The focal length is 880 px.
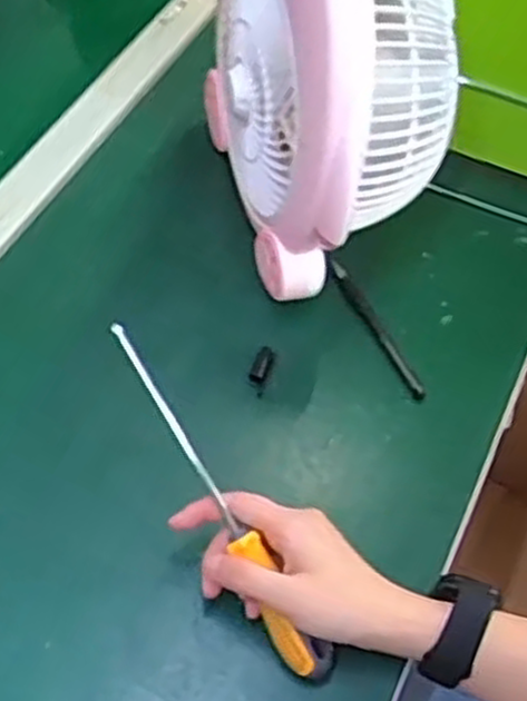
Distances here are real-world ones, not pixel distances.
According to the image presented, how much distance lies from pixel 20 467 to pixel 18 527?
0.142 feet

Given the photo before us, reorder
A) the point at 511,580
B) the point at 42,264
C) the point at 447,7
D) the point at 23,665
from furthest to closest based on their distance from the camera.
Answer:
the point at 511,580, the point at 42,264, the point at 447,7, the point at 23,665

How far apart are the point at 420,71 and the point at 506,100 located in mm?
166

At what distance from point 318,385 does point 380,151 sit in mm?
169

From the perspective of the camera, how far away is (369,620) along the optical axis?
0.490m

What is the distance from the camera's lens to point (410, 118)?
0.566m

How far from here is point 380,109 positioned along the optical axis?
1.812ft

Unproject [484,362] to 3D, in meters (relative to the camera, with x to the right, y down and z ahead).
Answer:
(0.165, 0.009, 0.653)

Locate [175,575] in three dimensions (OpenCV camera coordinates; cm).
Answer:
(-5.6, 14.4, 55.3)

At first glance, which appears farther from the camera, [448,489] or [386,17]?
[448,489]

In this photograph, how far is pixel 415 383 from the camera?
0.632 meters

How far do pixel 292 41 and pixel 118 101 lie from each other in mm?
300

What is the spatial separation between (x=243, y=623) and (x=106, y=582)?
9.2cm

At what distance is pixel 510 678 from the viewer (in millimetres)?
490

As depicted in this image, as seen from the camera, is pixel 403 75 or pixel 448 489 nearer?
pixel 403 75

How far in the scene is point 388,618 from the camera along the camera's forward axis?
19.35 inches

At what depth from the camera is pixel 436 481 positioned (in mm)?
613

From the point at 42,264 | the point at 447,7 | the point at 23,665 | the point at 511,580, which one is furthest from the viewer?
the point at 511,580

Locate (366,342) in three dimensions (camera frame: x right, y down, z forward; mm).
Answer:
(77, -6, 654)

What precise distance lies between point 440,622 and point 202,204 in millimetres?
389

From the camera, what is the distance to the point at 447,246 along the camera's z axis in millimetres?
708

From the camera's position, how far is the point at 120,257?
0.678 metres
